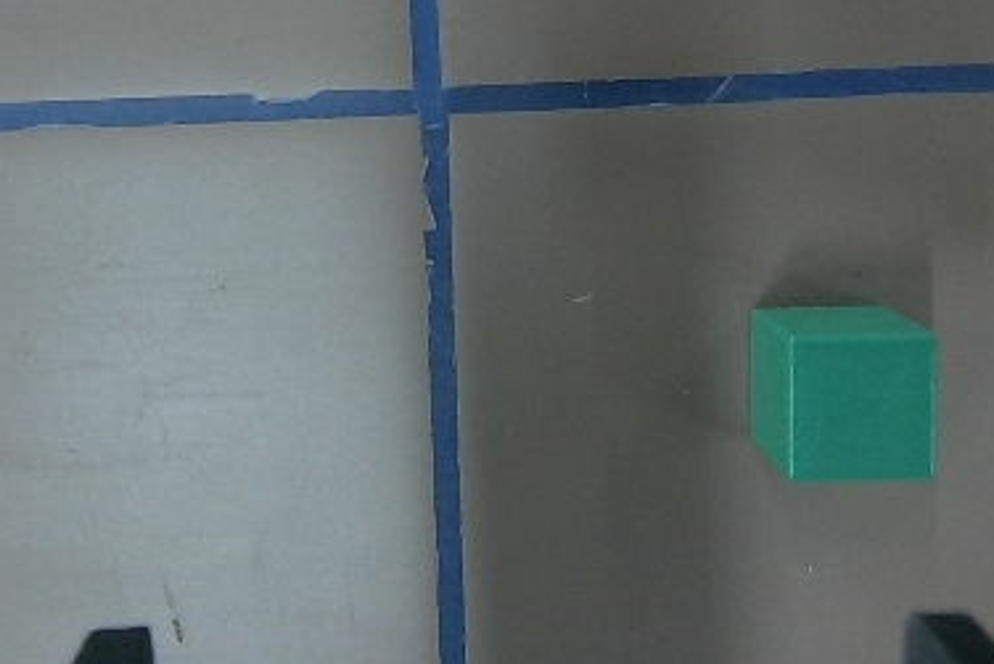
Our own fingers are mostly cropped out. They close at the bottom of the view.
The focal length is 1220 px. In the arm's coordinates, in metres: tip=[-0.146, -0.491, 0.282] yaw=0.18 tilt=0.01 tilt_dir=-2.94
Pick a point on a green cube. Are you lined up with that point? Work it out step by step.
Green cube: pixel (844, 374)
Spot straight below the gripper: (464, 282)
Error right in the picture ≈ 0.123 m
Error up in the picture ≈ -0.022 m
Picture right, in the arm's axes = (cos(yaw), sin(yaw)) = (cos(0.18), sin(0.18)) = (0.984, 0.179)
Picture up, in the arm's axes = (-sin(yaw), cos(yaw)) = (-0.179, 0.984)
Move = error right × picture right + error up × picture up = 0.123 × (0.984, 0.179) + (-0.022) × (-0.179, 0.984) = (0.125, 0.000) m
Goal = tip + move = (-0.146, -0.491) + (0.125, 0.000) = (-0.021, -0.491) m
Distance to move = √(0.125² + 0.000²) = 0.125 m
Lined up (within 0.02 m)? 0.125 ≥ 0.02, so no
